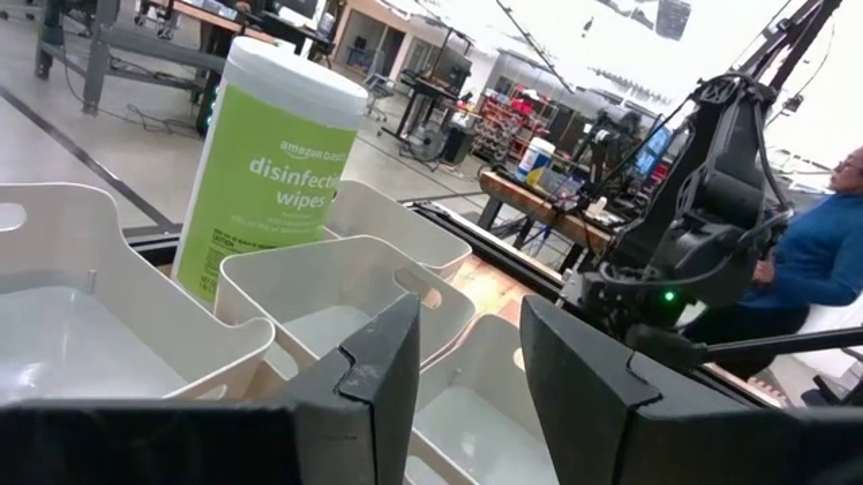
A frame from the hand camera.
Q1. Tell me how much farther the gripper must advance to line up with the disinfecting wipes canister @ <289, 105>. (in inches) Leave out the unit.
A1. 8.4

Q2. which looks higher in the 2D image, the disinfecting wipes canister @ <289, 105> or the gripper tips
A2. the disinfecting wipes canister @ <289, 105>

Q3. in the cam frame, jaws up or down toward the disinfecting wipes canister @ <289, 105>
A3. up

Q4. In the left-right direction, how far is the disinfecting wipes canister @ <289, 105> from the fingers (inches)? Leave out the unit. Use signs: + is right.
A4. -4.3

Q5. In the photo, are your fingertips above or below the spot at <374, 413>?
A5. above

